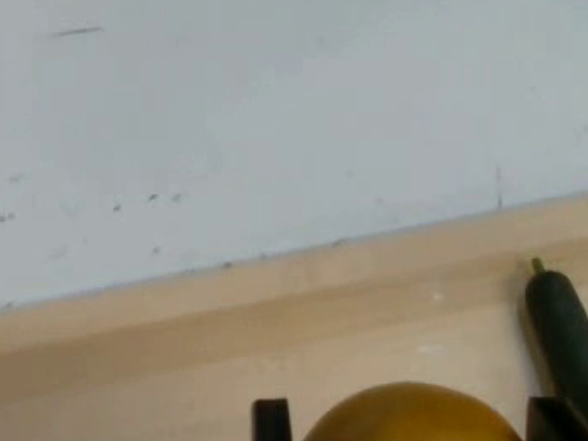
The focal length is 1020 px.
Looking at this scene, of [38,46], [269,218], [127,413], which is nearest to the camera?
[127,413]

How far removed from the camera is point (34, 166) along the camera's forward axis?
0.482m

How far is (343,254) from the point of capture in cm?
44.5

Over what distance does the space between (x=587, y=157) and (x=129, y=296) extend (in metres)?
0.216

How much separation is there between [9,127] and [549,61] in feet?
0.869

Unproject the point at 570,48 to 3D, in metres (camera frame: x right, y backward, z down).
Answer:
(0.134, -0.518, -0.084)

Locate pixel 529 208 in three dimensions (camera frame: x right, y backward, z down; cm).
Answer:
(10.3, -45.8, -0.5)

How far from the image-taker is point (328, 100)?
50.3cm

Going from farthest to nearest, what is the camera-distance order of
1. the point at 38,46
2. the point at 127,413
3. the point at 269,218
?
the point at 38,46, the point at 269,218, the point at 127,413

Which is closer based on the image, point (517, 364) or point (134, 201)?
point (517, 364)

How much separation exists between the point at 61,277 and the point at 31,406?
6.4 cm

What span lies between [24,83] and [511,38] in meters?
0.244

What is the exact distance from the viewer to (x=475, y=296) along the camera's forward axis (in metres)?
0.432

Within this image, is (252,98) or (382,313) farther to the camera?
(252,98)

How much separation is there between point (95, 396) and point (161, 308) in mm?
48

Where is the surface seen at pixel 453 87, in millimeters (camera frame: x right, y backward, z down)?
(77, -505, -64)

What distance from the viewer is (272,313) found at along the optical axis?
1.405ft

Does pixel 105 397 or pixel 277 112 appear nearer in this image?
pixel 105 397

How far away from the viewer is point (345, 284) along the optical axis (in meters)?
0.436

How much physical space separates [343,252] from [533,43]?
0.517 feet

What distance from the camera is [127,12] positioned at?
540 mm

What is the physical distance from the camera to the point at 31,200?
1.542 ft

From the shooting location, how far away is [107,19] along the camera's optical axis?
1.765ft
